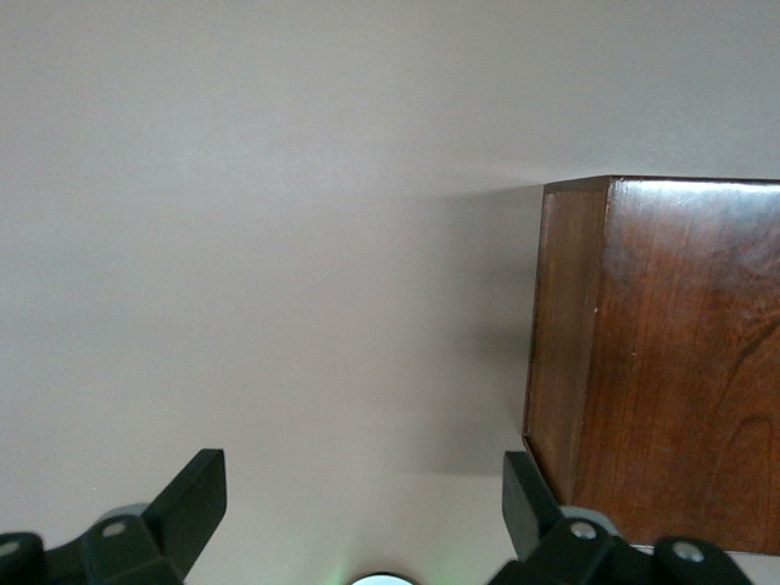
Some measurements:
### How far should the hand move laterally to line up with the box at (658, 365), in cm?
right: 24.2 centimetres

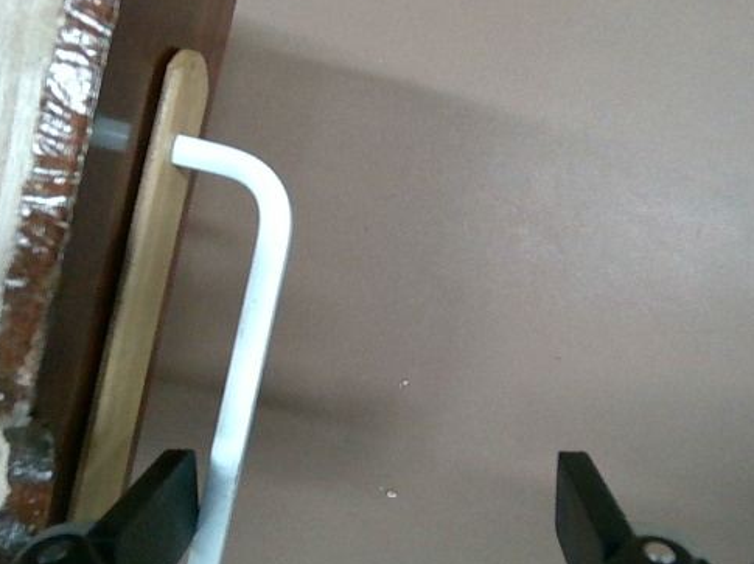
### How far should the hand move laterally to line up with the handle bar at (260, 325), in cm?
left: 2.7 centimetres

